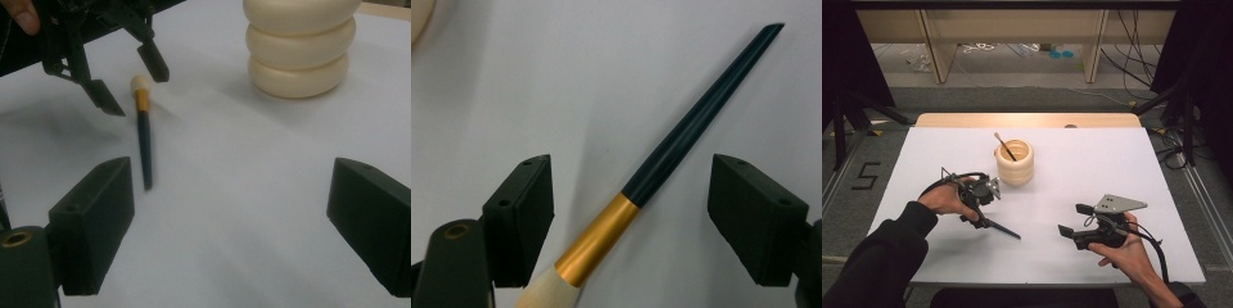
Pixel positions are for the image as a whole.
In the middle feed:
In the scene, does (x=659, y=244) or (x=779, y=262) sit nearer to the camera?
(x=779, y=262)

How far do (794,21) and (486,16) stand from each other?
0.144 meters

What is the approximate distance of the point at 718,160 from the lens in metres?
0.097

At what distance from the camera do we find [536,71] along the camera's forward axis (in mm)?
134

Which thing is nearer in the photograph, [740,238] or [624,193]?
[740,238]

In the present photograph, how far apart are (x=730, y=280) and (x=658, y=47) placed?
114 mm

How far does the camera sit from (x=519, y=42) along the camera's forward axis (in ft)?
0.438

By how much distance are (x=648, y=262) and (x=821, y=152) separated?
0.311 ft

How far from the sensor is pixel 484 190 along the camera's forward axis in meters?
0.135

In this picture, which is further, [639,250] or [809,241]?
[639,250]

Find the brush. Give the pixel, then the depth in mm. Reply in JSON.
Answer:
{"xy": [679, 138], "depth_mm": 125}

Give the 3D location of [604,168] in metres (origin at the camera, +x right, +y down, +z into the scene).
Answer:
(-0.006, 0.007, 0.134)

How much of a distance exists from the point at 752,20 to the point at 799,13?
0.021m

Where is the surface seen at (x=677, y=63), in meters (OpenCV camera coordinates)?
(0.028, -0.042, 0.132)

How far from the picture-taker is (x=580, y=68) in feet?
0.436

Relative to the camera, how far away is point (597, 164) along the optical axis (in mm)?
134

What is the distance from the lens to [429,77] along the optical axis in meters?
0.135

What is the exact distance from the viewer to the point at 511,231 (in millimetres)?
67
